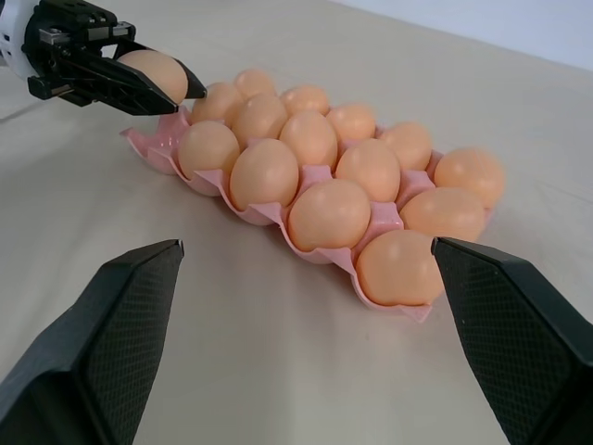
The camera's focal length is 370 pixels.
Q: Point to a carton, then give the depth in millimeters.
A: 384,219, 198 mm
